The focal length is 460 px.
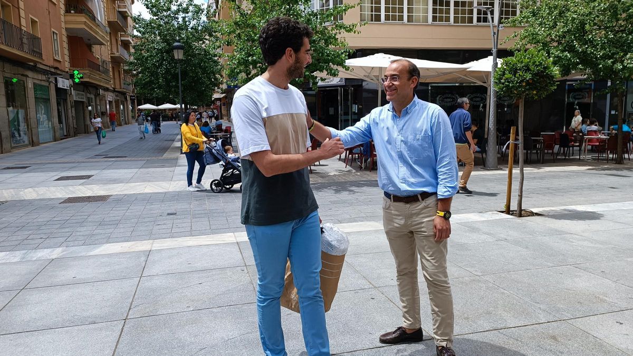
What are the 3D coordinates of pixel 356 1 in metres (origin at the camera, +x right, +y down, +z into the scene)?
(1.58, -6.90, 17.92)

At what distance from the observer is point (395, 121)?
2.85 meters

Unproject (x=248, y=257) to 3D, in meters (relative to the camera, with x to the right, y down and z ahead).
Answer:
(-0.74, 0.86, 4.98)

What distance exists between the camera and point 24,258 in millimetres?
5160

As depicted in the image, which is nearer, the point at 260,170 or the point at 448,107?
the point at 260,170

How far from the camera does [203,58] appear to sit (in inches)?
856

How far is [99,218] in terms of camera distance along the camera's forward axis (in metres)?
7.25

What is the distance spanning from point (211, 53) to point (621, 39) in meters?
16.8

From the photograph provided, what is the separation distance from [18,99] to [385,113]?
22837 millimetres

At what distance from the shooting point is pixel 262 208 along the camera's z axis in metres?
2.29

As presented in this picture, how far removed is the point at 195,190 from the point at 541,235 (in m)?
6.85

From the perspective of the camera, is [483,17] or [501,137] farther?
[483,17]

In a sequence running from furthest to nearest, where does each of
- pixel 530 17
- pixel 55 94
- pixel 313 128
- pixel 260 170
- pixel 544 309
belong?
pixel 55 94 → pixel 530 17 → pixel 544 309 → pixel 313 128 → pixel 260 170

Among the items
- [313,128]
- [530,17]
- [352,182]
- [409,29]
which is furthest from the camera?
[409,29]

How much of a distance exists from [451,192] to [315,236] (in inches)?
32.9

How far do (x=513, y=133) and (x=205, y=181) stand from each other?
706 cm

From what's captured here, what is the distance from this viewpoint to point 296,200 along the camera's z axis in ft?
7.71

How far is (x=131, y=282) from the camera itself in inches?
169

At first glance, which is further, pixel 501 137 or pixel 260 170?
pixel 501 137

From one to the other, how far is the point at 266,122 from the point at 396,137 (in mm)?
945

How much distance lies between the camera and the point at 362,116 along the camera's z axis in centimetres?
1869

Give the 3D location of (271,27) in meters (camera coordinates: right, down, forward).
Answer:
(-0.22, -0.73, 2.22)

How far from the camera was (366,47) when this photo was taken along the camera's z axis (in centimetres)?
1844
